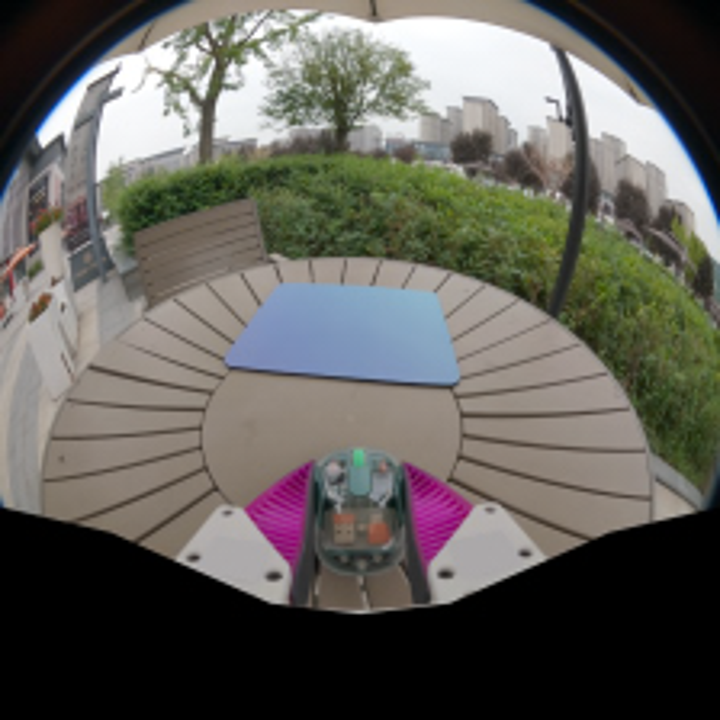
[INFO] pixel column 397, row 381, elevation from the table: 0 mm
